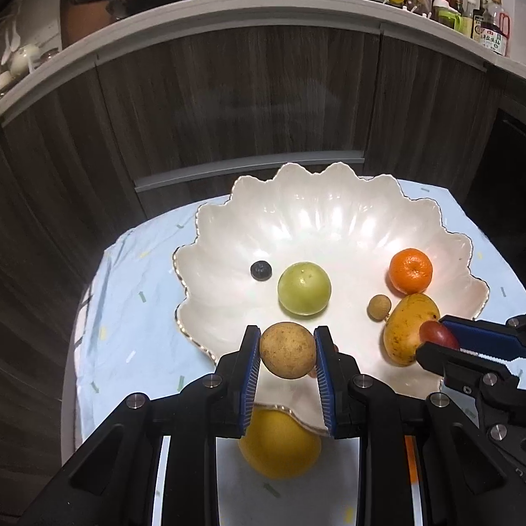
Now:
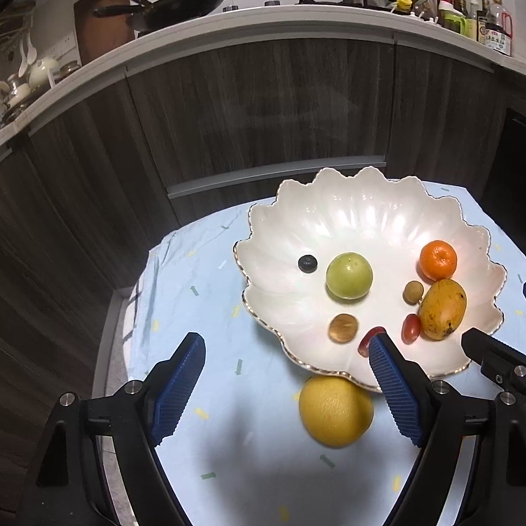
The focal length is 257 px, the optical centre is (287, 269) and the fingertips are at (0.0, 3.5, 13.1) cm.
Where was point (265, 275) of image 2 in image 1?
[210, 283]
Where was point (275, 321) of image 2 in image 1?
[214, 338]
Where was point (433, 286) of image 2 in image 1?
[402, 302]
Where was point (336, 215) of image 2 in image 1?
[298, 216]
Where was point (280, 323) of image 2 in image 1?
[221, 340]
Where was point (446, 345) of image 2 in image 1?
[413, 372]
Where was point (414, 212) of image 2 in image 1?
[386, 215]
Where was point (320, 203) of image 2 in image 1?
[280, 203]
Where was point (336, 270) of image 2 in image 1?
[288, 282]
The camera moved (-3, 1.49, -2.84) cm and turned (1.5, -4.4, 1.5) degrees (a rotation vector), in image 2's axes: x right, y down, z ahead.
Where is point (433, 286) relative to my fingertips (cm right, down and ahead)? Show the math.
Match in image 1: (402, 302)
Lens distortion: noticeable, but triangulation still works here
Corrected for the turn = (402, 302) rotated by (-1.5, 4.4, -1.5) degrees = (428, 307)
Disparity in y = 307 - 286 = 21 px
Pixels from centre = 307 - 269 = 38 px
Depth = (focal length * move down - pixels from centre * move ahead) / disparity = (257 * 1.49 - 38 * (-2.84)) / 21 = (382.93 - (-107.92)) / 21 = 490.85 / 21 = 23.4 cm
Right of the camera ~ 15.1 cm
Down from the camera ~ 1.8 cm
From the fingertips = (right, down, depth) - fingertips = (15.1, 1.8, 23.4) - (0.0, 3.5, 13.1) = (15.1, -1.7, 10.3) cm
Is that point where the fingertips would close? no
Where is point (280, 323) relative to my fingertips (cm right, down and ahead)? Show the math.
Match in image 1: (221, 340)
Lens distortion: too large to triangulate
Depth ~ 21.9 cm
Right of the camera = (x - centre x) * depth / focal length = (280 - 287) * 21.9 / 257 = -0.6 cm
Down from the camera = (y - centre y) * depth / focal length = (323 - 269) * 21.9 / 257 = 4.6 cm
From the fingertips = (right, down, depth) - fingertips = (-0.6, 4.6, 21.9) - (0.0, 3.5, 13.1) = (-0.6, 1.1, 8.8) cm
Is that point where the fingertips would close? no
